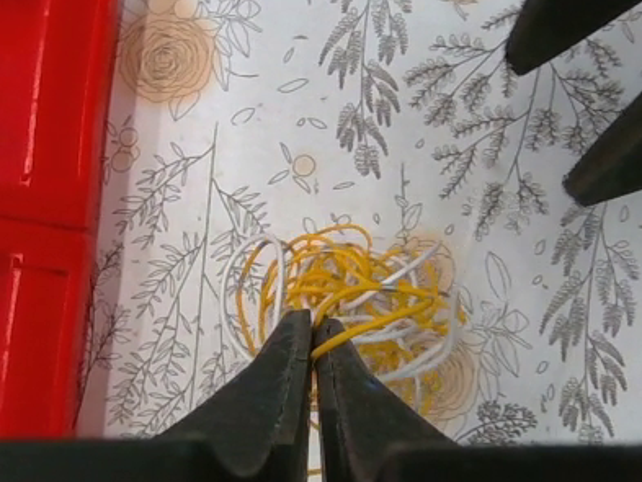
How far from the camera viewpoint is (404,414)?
87 mm

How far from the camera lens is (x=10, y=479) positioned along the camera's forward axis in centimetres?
3.2

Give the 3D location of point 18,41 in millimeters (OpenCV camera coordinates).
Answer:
(-132, -87, 279)

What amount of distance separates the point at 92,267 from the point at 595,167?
0.583ft

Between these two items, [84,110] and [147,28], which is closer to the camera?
[84,110]

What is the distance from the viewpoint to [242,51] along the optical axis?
275 mm

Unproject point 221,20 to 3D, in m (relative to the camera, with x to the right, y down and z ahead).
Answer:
(-0.043, -0.095, 0.277)

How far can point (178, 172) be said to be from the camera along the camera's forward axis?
0.27m

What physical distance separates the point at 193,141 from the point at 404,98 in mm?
90

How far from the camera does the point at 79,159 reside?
23.6cm

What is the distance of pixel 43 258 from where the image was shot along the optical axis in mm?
225

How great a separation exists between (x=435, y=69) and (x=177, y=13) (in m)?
0.11

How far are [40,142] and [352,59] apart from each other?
128mm

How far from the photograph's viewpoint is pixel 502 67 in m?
0.27

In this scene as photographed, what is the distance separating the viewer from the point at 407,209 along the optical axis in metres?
0.26

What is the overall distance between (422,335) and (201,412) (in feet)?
0.58

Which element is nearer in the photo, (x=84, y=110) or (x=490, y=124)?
(x=84, y=110)

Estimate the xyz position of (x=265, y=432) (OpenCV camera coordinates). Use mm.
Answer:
(-7, 24, 80)

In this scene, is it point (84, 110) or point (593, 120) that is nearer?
point (84, 110)

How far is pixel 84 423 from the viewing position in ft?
0.85

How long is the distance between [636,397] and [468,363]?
0.220ft
